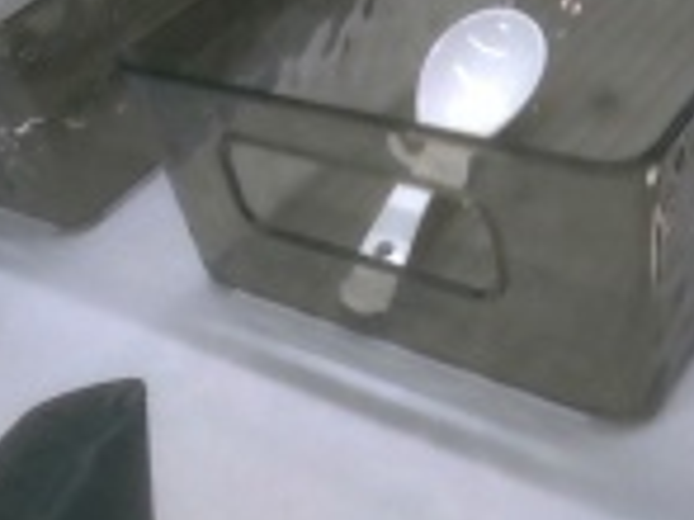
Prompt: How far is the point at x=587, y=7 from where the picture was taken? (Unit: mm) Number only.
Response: 409

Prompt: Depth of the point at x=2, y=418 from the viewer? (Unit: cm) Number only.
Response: 29.7

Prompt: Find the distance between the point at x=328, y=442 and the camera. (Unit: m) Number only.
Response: 0.264

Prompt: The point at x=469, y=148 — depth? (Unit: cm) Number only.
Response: 21.7

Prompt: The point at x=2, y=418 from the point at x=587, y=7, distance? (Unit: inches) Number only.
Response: 10.4

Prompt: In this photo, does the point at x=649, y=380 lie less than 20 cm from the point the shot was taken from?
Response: no

